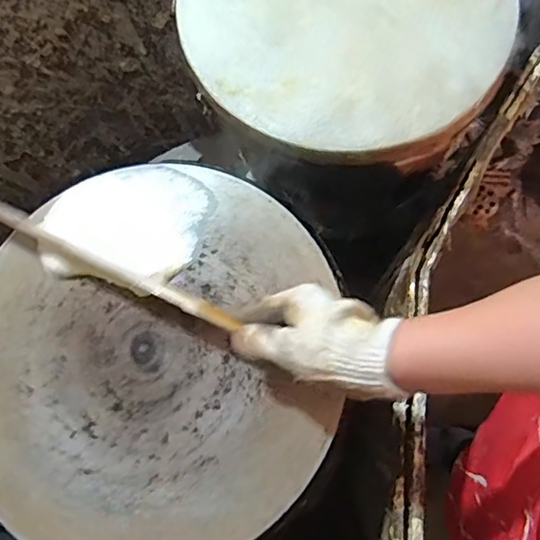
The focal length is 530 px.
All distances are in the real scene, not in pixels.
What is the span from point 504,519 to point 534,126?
2.352 feet

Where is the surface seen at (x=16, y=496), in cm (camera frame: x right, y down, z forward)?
(-22.8, 20.3, 52.8)

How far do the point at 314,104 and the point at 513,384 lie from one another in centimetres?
34.4

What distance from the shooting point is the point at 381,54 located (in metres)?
0.560

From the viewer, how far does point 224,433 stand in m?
0.521

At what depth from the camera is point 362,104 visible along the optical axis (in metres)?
0.557

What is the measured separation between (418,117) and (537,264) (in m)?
0.977

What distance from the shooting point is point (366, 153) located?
21.74 inches

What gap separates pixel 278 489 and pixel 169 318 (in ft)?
0.621

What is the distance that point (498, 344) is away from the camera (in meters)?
0.356

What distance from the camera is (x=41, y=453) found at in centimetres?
53.4

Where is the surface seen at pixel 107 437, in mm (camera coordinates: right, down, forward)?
(-150, 154, 530)

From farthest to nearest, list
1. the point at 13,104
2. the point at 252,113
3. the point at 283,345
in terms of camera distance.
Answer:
the point at 13,104, the point at 252,113, the point at 283,345

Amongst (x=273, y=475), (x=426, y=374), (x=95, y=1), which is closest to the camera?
(x=426, y=374)

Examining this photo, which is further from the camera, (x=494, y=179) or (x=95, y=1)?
(x=494, y=179)

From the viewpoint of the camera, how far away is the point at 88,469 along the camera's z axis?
526 millimetres

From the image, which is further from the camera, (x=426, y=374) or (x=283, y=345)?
(x=283, y=345)

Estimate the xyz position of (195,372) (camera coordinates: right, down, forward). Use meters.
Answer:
(-0.069, 0.096, 0.531)

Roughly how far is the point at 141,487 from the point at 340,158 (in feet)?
1.220

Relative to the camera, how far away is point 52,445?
0.534 meters

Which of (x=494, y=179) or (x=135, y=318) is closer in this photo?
(x=135, y=318)

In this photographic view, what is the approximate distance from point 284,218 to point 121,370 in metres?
0.216

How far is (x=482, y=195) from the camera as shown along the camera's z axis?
1.357 metres
